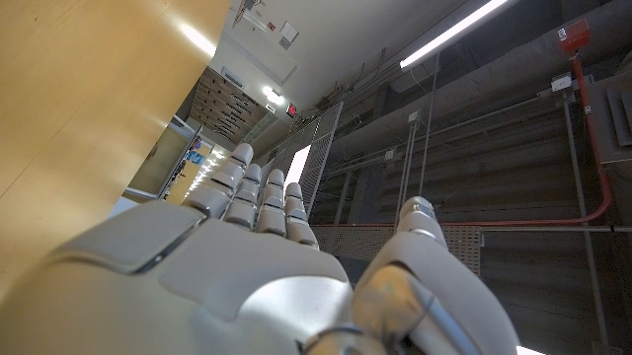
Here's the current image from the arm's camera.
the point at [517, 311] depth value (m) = 2.02
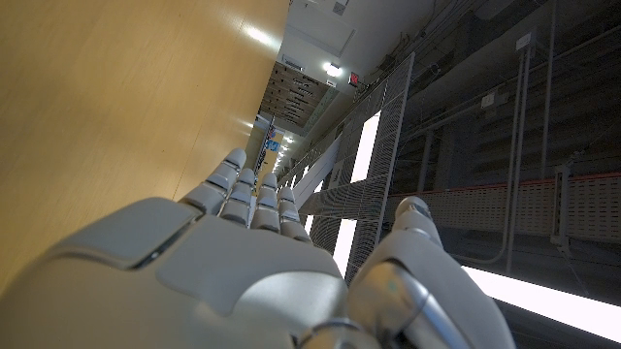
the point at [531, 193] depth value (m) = 1.52
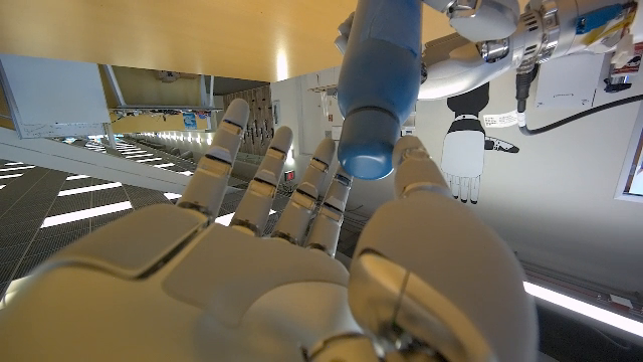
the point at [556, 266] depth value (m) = 3.93
